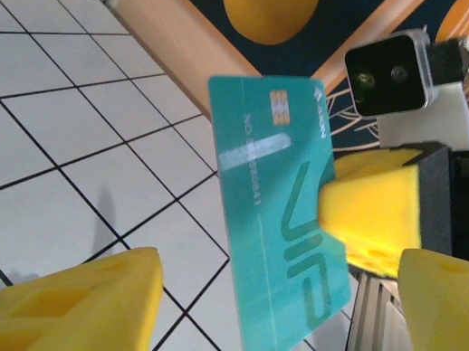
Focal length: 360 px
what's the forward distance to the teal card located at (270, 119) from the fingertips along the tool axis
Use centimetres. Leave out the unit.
3.4
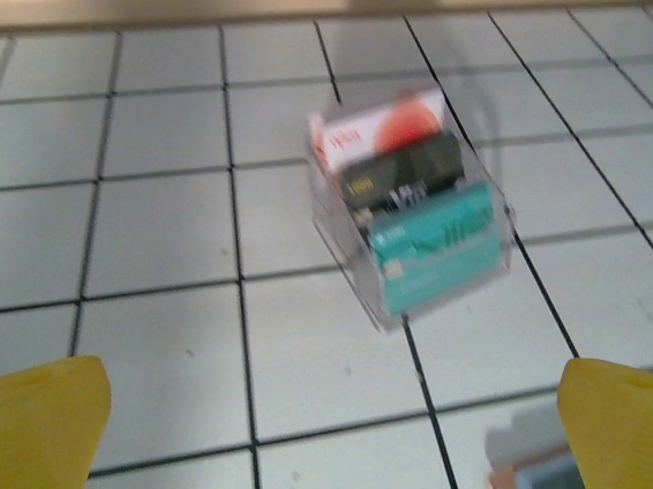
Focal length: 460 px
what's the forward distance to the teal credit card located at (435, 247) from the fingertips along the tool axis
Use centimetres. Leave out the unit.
17.5
